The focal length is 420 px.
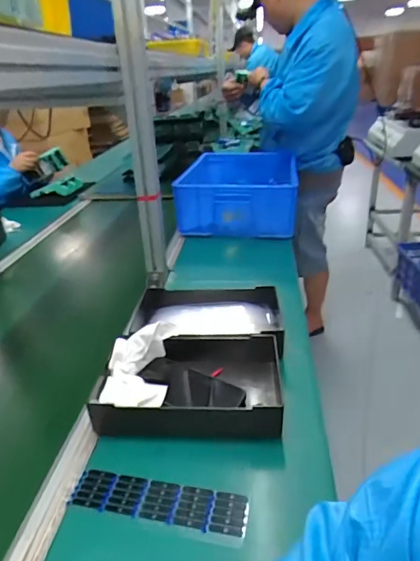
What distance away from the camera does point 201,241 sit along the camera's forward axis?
4.028 ft

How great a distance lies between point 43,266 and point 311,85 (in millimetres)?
1084

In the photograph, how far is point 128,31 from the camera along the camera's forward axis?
0.742 meters

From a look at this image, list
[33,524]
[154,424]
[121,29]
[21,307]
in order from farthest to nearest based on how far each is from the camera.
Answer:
[21,307] → [121,29] → [154,424] → [33,524]

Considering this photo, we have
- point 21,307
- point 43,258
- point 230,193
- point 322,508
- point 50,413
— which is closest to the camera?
point 322,508

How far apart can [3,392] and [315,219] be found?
4.289 ft

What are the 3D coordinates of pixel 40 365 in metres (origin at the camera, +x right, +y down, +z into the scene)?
(-0.364, 0.182, 0.905)

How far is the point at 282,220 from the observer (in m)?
1.164

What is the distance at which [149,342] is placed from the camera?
0.664 meters

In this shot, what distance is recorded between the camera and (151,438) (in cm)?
55.6

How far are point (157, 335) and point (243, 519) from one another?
11.78 inches

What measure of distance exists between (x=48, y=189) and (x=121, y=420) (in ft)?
4.877

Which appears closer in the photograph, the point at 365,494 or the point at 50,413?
the point at 365,494

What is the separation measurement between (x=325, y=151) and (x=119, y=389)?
1.327 meters

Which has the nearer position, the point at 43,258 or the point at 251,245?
the point at 251,245

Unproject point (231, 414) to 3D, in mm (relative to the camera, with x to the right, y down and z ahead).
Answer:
(27, 168, 529)

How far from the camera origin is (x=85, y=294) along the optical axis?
1438 mm

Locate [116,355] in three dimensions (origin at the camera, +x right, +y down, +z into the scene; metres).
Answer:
(-0.141, 0.113, 0.631)

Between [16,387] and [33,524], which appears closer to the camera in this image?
[33,524]

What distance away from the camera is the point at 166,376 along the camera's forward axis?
701 mm

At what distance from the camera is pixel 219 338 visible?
67.9 centimetres

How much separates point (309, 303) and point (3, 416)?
1.389 meters

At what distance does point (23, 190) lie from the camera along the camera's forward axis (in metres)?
1.822
